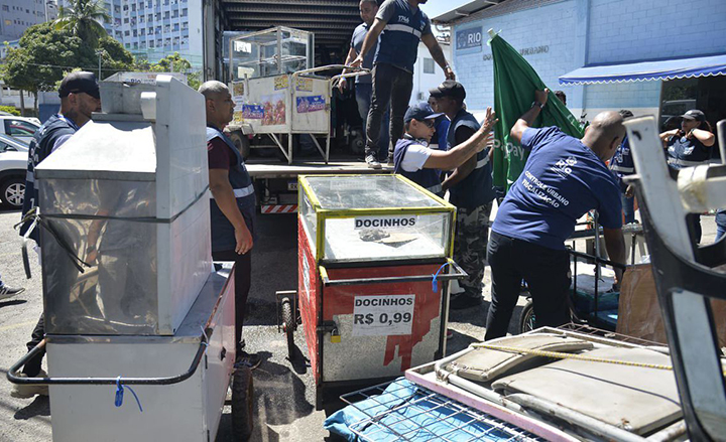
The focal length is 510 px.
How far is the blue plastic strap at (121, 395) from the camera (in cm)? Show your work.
Edge pixels: (120, 376), (120, 407)
Actual size ≈ 11.7 cm
Size in the image = 407 − 376 = 31 px
Depth = focal length × actual size ÷ size in the image = 510 × 11.7 ÷ 31 = 192.5 cm
